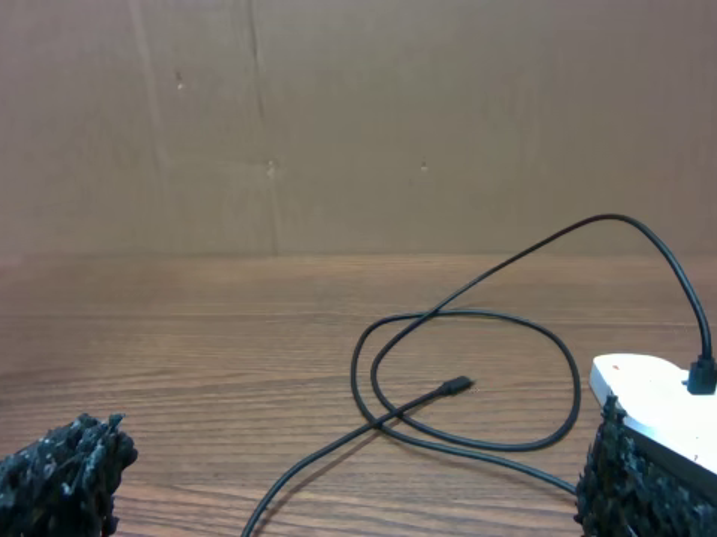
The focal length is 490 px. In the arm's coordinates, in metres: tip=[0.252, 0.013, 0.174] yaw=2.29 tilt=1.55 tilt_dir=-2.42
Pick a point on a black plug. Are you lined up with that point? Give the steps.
Black plug: at (705, 367)
Where the gripper would land if it went straight down: below the picture
Gap right in the picture ≈ 0.196 m
Gap up in the picture ≈ 0.158 m
Picture right, in the arm's axes = (cos(yaw), sin(yaw)) = (cos(2.29), sin(2.29)) = (-0.659, 0.752)
Picture up, in the arm's axes = (-sin(yaw), cos(yaw)) = (-0.752, -0.659)
Move = gap right × picture right + gap up × picture up = 0.196 × (-0.659, 0.752) + 0.158 × (-0.752, -0.659) = (-0.248, 0.043) m
Target = tip + move = (0.252, 0.013) + (-0.248, 0.043) = (0.004, 0.056) m
Distance to move = √((-0.248)² + 0.043²) = 0.252 m
Lined up (within 0.02 m)? 0.252 ≥ 0.02, so no
